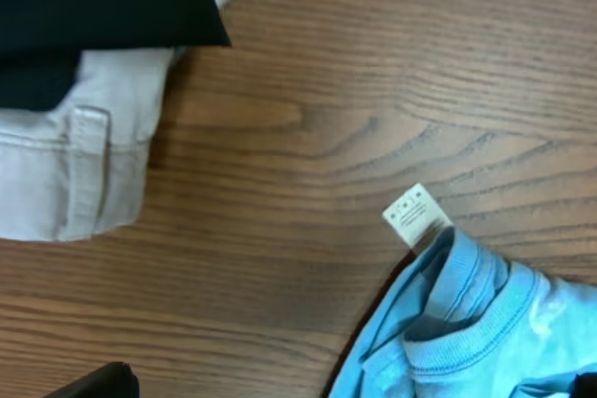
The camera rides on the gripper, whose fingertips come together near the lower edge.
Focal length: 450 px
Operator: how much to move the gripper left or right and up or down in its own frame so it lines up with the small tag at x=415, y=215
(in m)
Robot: To line the gripper up with the small tag at x=415, y=215 in its own frame, it should move 0.032 meters right and 0.028 meters down.
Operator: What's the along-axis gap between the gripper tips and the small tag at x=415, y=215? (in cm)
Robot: Something like 15.2 centimeters.
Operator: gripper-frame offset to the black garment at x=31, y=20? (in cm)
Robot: Move the gripper 8.8 centimeters left, 7.0 centimeters up and 6.3 centimeters forward.
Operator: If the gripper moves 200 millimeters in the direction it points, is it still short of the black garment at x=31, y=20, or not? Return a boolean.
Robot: false
